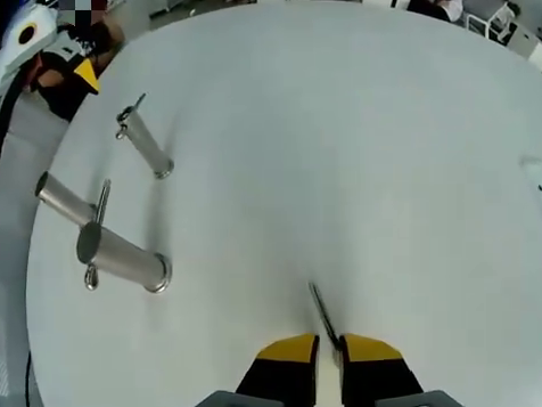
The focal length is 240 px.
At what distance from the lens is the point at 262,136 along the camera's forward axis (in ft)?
0.596

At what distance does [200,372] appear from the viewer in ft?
0.363

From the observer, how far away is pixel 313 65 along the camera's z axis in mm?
227

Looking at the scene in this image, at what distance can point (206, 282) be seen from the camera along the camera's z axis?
0.443ft

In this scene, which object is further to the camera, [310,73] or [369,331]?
[310,73]

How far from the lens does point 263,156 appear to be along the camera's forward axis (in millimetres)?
172

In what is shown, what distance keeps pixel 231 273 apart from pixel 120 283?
0.285 ft

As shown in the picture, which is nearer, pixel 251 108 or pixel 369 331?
pixel 369 331

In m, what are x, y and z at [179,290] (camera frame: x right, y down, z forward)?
(-0.058, 0.051, 0.134)

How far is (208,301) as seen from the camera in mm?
130

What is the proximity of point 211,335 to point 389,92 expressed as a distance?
0.250 m

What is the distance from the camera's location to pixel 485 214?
13.2 centimetres

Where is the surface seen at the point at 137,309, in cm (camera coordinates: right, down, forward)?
(-9.2, 6.5, 13.1)

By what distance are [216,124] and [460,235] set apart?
0.207m

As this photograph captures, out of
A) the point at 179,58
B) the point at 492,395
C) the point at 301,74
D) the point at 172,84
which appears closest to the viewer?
the point at 492,395

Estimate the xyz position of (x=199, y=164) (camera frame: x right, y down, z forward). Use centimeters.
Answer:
(-5.4, -3.0, 17.6)

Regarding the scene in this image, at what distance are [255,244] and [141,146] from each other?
0.100 metres

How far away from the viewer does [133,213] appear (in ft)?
0.539

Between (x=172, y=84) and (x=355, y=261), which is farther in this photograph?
(x=172, y=84)

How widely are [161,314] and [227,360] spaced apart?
0.050 m

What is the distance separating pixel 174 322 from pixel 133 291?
0.039 meters

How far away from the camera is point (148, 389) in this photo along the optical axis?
0.348 feet

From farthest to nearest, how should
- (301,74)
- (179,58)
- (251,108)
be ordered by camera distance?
(179,58), (301,74), (251,108)
